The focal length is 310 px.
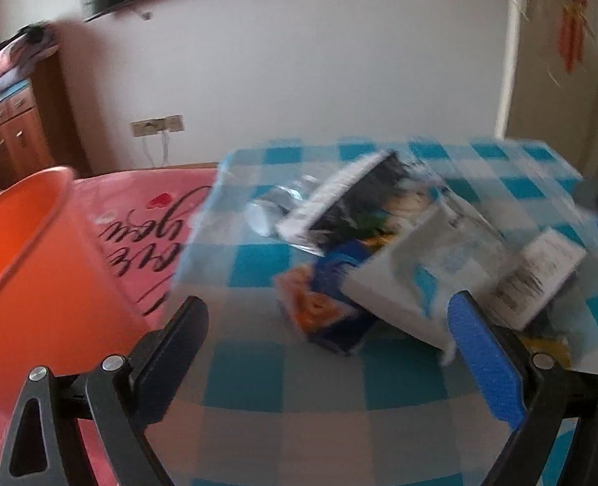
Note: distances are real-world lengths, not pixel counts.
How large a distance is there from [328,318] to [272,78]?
139.2 cm

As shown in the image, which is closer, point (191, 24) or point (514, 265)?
point (514, 265)

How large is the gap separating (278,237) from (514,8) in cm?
116.3

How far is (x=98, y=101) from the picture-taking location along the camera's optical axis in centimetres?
142.1

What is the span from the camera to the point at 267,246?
0.313 m

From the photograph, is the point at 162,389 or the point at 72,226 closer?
the point at 162,389

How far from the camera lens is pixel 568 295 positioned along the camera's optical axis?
21.2 centimetres

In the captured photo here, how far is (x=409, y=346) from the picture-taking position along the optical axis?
21.5 centimetres

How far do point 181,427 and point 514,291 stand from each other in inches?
10.73

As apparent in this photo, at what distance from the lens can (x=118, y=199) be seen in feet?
2.021

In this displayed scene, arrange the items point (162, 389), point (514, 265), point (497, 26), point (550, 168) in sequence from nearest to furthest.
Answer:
point (162, 389) → point (514, 265) → point (550, 168) → point (497, 26)

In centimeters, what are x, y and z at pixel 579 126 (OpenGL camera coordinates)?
(141.9, 55.6, -99.3)

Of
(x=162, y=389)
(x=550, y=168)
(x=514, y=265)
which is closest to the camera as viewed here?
(x=162, y=389)

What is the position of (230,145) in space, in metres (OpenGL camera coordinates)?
(-0.376, 0.518, -1.578)

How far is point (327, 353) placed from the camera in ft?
0.722

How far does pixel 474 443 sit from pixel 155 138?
1862 millimetres

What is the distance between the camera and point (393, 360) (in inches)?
8.20

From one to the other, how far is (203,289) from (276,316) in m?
0.076

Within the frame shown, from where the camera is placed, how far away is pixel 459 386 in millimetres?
182

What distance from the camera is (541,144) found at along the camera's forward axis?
1.450ft

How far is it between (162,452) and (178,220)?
43.7cm

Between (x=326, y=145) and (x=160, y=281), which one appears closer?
(x=160, y=281)

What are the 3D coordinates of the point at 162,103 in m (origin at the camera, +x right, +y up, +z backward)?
(-0.760, 0.729, -1.433)
